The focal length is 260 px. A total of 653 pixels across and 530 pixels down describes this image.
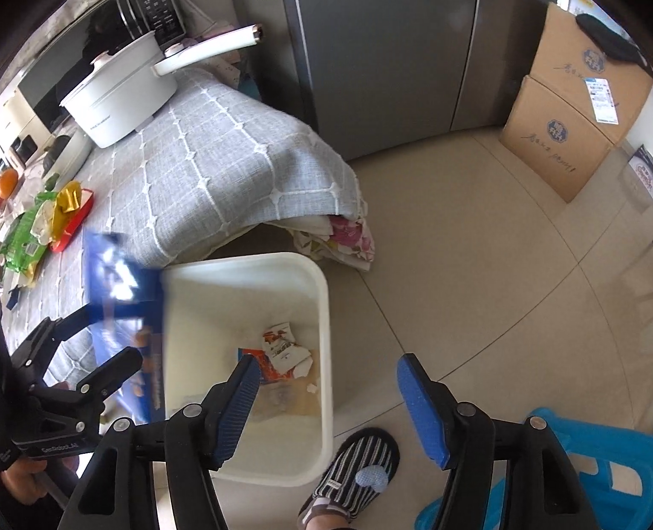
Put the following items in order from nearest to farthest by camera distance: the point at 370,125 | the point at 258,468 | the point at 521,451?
the point at 521,451, the point at 258,468, the point at 370,125

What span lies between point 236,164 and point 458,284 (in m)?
0.47

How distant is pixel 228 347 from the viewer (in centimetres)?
43.0

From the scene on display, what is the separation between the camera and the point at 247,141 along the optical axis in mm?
268

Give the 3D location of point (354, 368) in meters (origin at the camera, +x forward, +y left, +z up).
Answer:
(0.452, -0.051, -0.188)

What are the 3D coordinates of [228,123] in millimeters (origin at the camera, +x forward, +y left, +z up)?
(296, 129, 191)

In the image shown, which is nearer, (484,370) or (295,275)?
(295,275)

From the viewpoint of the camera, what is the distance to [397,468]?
34.6 cm

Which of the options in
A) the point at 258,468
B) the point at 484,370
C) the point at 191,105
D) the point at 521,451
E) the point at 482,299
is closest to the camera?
the point at 521,451

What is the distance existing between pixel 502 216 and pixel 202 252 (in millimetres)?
675

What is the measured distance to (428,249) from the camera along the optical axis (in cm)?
53.9

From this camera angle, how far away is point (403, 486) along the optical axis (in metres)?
0.34

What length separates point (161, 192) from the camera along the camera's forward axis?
0.849ft

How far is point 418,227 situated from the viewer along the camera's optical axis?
1.850ft

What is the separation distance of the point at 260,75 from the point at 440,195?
0.63 m

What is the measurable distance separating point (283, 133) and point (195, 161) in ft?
0.36

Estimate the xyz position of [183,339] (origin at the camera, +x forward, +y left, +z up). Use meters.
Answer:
(0.314, 0.199, -0.099)

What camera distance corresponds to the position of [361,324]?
486 millimetres

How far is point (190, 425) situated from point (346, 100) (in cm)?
55.4

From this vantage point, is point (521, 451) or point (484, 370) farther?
point (484, 370)

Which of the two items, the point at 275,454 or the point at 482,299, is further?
the point at 482,299

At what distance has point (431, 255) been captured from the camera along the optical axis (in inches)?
20.99

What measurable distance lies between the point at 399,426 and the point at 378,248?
1.181 ft
